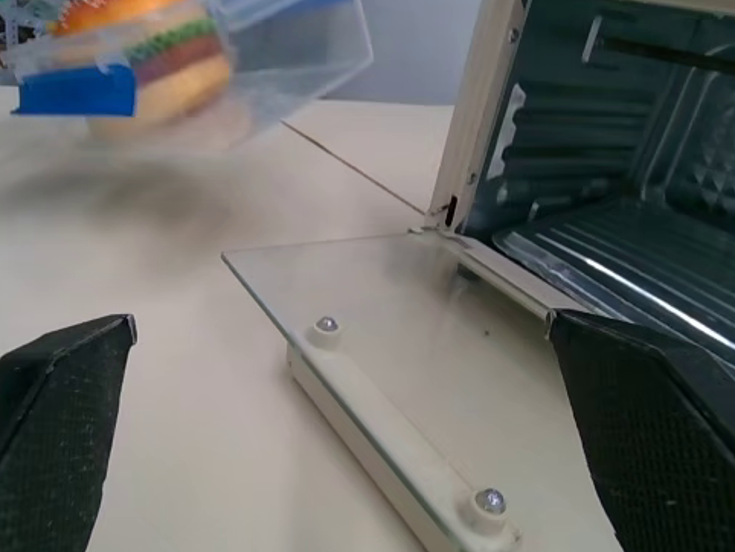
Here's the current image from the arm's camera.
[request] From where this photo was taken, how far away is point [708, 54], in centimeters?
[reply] 37.8
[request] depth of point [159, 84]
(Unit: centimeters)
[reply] 29.6
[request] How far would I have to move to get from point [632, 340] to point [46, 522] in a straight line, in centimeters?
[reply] 7.6
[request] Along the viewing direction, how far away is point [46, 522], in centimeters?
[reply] 6.5
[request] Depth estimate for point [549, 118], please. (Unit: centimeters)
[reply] 36.7
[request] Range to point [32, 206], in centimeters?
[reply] 36.4
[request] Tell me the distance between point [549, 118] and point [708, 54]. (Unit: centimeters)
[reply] 10.5
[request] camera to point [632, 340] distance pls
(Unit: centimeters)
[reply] 8.2
